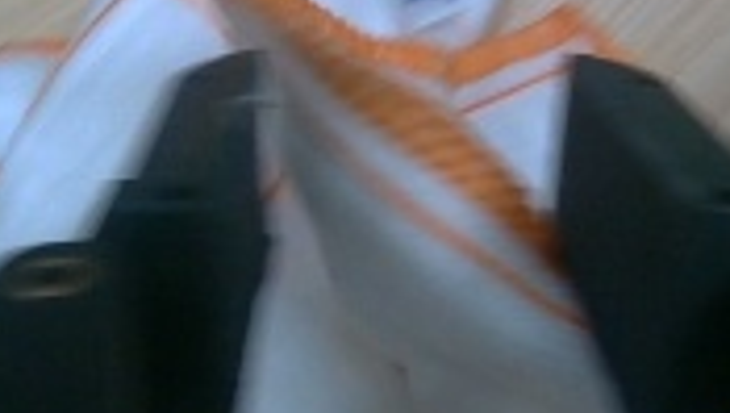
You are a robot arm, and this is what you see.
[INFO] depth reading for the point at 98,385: 59 mm
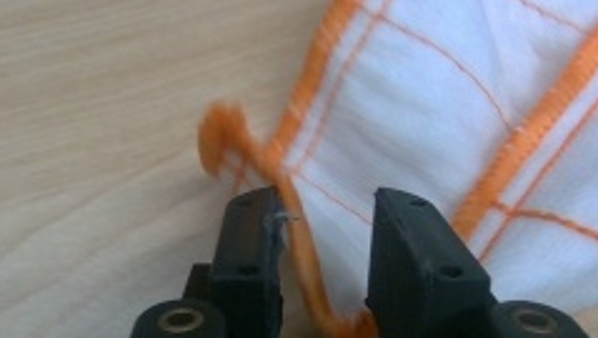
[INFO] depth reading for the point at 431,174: 140 mm
